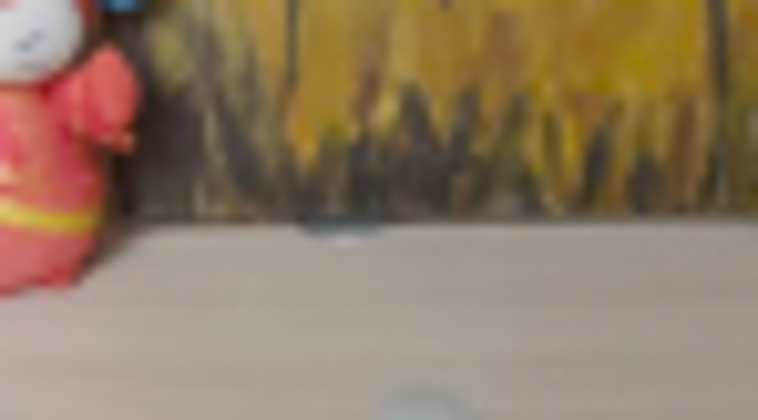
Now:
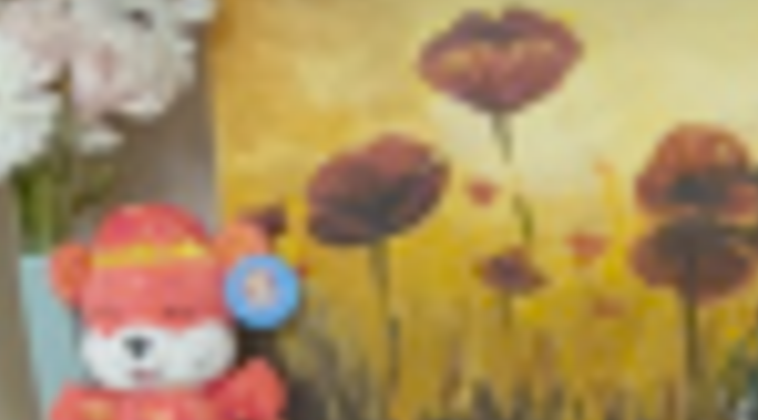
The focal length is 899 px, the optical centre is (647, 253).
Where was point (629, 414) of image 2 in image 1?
[624, 143]
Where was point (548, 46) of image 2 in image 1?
out of view
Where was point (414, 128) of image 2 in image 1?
out of view
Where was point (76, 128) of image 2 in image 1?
out of view
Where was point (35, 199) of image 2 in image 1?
out of view
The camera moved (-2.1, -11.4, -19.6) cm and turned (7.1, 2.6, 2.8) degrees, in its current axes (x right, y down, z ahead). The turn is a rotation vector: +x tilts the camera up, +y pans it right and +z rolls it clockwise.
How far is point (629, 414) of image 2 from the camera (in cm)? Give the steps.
Match in image 1: (624, 143)
Lens distortion: small
Without the rotation = (624, 143) rotated by (-7.1, -2.6, -2.8) degrees = (581, 257)
Parallax in y = 257 - 414 = -157 px
Pixels from centre = 257 - 253 = 4 px
Depth = (focal length · move down - pixels from centre · move ahead) / parallax = (899 · (-11.4) - 4 · (-19.6)) / (-157) = (-10248.6 - (-78.4)) / (-157) = -10170.2 / (-157) = 64.8 cm
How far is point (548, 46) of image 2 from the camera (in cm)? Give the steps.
Match in image 1: out of view, so can't triangulate
Depth ≈ 58.4 cm
